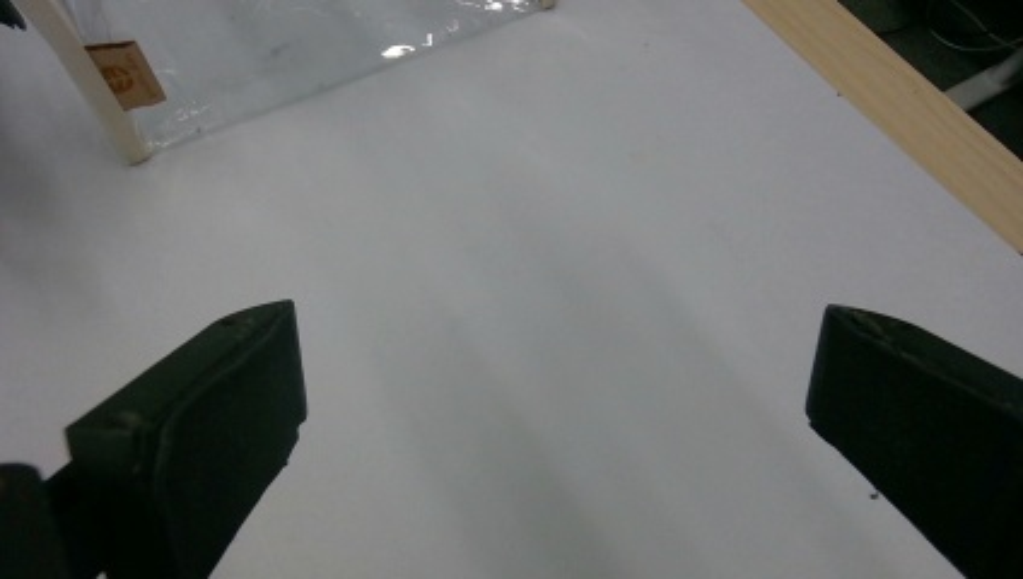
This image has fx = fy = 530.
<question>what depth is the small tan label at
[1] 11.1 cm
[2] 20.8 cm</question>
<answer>[2] 20.8 cm</answer>
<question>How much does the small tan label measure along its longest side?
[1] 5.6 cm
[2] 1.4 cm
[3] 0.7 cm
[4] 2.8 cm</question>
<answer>[4] 2.8 cm</answer>
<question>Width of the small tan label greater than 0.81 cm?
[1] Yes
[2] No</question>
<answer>[1] Yes</answer>
